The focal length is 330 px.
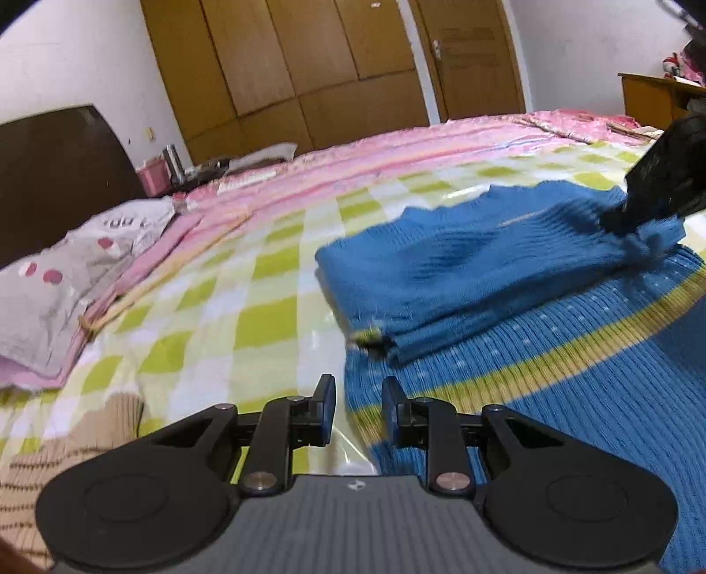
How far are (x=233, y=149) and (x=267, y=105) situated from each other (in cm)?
39.5

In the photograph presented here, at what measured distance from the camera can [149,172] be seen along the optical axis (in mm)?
1179

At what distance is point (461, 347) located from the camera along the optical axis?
197mm

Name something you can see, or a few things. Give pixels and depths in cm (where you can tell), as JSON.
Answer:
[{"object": "dark headboard", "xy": [57, 172]}, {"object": "bed", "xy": [248, 281], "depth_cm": 35.0}, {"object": "pink striped blanket", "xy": [396, 149]}, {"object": "beige knit garment", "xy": [65, 445]}, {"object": "grey pillow", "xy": [65, 273]}]

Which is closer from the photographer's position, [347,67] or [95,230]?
[95,230]

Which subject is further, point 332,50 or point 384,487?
point 332,50

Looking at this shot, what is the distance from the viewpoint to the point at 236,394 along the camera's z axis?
0.22m

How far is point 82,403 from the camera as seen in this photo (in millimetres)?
250

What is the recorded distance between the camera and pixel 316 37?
1613 mm

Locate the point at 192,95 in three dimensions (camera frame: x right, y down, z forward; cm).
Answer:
(-112.7, -146.4, 172.1)

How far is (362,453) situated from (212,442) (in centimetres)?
11.3

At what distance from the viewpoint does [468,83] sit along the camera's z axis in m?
2.30

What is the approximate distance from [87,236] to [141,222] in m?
0.14

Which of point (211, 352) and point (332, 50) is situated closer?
point (211, 352)

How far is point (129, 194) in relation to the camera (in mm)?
1056

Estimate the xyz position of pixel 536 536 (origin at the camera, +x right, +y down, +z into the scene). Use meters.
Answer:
(0.031, 0.039, 0.040)

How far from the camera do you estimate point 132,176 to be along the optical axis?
42.94 inches

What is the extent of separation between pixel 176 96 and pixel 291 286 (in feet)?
7.66
